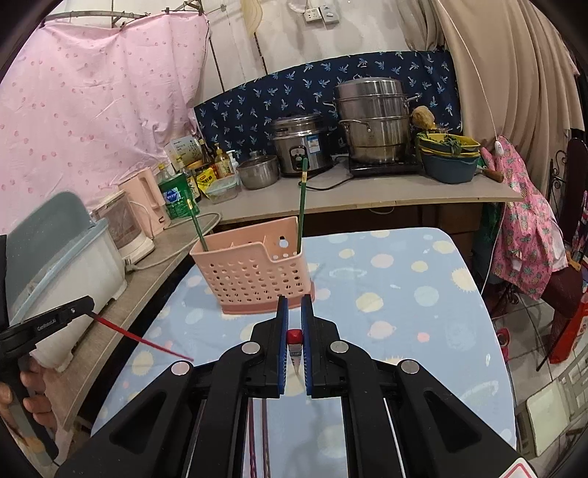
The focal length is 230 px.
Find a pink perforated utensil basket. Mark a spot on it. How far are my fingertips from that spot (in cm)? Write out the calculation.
Where the fingertips would meet: at (297, 309), depth ≈ 12.9 cm
Pink perforated utensil basket: at (250, 266), depth ≈ 35.4 cm
Ahead = object depth - fingertip depth = 35.4 - 12.9 = 22.5 cm
Right of the fingertips ≈ -7.2 cm
Down from the fingertips ≈ -0.6 cm
Straight-line distance = √(ahead² + right² + down²) = √(22.5² + (-7.2)² + (-0.6)²) = 23.6 cm
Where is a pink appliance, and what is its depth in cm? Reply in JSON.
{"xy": [146, 198], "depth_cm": 67.2}
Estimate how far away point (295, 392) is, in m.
0.27
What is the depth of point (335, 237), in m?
0.56
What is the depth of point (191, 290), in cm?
51.1
